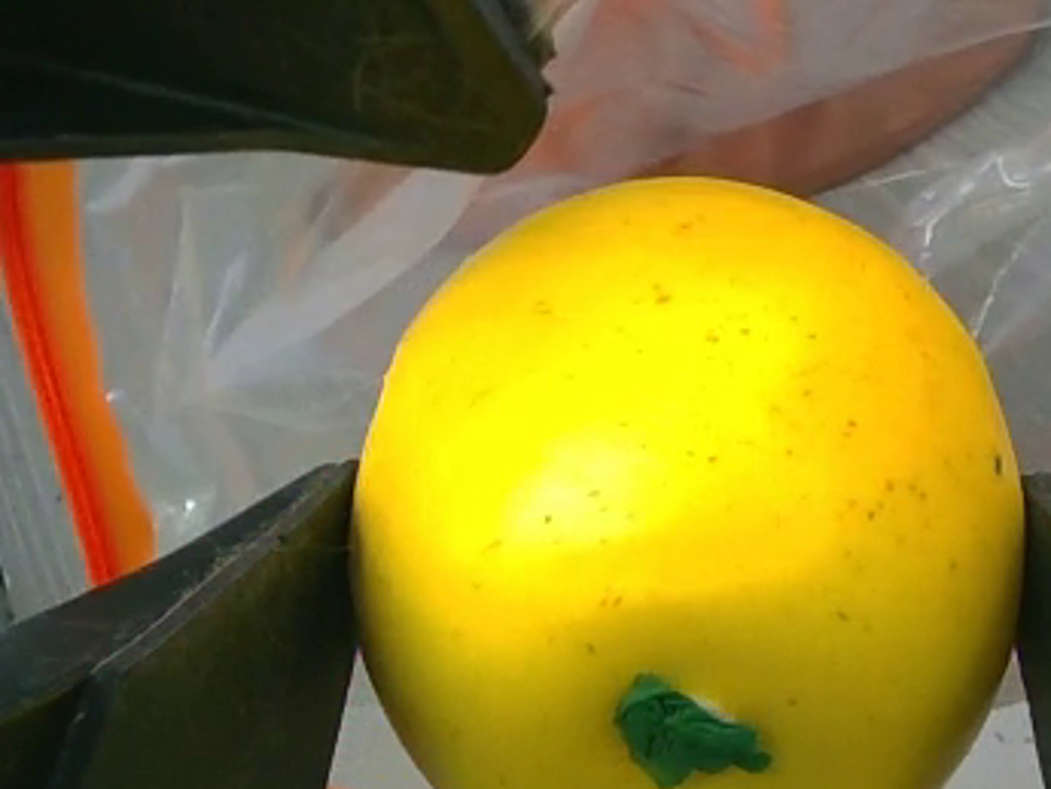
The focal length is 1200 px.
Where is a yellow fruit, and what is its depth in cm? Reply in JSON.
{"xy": [690, 507], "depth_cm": 10.6}
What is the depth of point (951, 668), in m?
0.12
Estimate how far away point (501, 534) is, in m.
0.11
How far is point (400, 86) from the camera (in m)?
0.13
